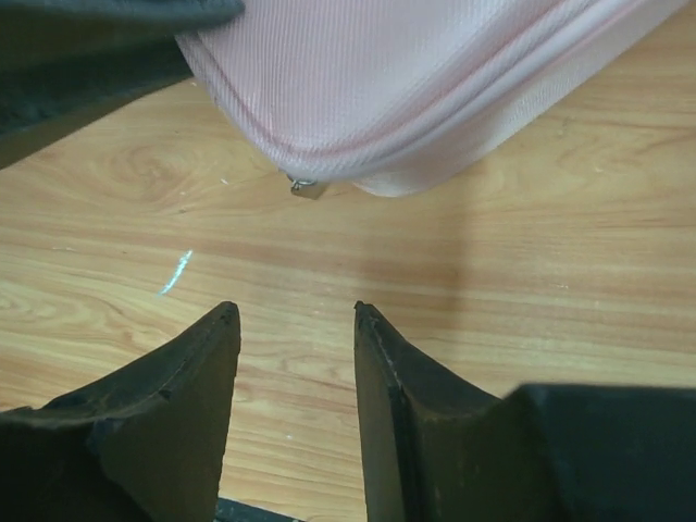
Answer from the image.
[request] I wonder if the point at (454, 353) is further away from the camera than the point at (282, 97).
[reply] yep
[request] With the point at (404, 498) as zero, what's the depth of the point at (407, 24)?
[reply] 5.3 cm
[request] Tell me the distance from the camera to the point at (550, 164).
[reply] 19.4 cm
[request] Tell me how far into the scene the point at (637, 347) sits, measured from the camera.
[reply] 18.8 cm
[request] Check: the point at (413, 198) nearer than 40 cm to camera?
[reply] yep
